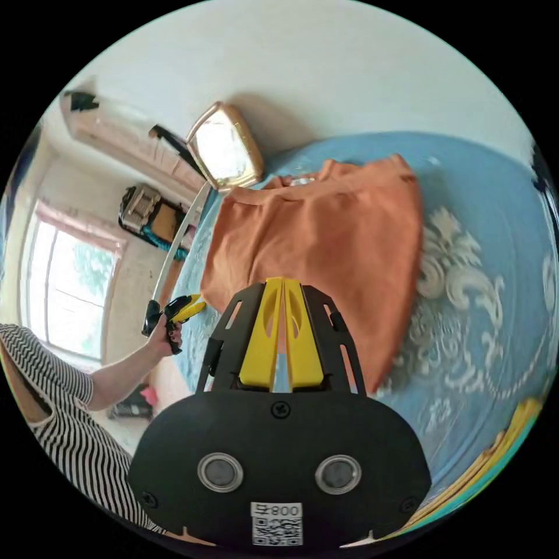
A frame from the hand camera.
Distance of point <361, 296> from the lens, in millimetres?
312 millimetres
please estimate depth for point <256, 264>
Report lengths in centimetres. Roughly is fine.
46 centimetres
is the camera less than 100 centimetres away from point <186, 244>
No
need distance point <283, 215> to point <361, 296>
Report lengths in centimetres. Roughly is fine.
34 centimetres
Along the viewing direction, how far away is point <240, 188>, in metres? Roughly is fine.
0.65 metres
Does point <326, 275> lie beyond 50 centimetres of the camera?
No
